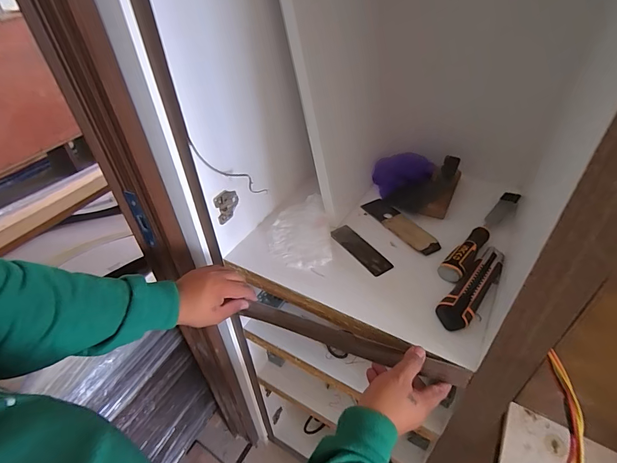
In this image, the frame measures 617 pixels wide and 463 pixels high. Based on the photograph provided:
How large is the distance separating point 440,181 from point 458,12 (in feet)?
0.955

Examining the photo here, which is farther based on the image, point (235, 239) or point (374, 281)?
point (235, 239)

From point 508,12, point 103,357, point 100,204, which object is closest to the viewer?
point 508,12

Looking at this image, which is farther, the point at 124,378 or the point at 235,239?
the point at 124,378

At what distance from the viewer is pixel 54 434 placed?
273 mm

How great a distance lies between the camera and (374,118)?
0.683m

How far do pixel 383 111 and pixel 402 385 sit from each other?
496 mm

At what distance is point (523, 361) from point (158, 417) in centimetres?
86.3

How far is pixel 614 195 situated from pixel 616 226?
2.8cm

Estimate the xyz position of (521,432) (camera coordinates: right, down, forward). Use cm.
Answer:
(32.3, 30.5, 52.7)

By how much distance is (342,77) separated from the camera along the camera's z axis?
1.915 ft

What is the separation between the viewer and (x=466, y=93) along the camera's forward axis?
685 millimetres

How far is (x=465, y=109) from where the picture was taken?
27.97 inches

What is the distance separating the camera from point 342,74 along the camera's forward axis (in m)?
0.580

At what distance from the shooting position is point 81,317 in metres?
0.405

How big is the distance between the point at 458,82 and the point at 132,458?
749 mm

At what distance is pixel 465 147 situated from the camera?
2.519ft

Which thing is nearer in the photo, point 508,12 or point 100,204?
point 508,12

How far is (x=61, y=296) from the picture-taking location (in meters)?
0.394

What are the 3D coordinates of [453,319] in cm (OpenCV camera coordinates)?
(20.4, 12.4, 48.8)

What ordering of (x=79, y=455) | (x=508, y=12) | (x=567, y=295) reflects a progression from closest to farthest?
(x=79, y=455)
(x=567, y=295)
(x=508, y=12)

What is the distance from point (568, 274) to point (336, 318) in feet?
1.021

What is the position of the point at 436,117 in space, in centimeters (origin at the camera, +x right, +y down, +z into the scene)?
(26.2, -23.5, 71.6)
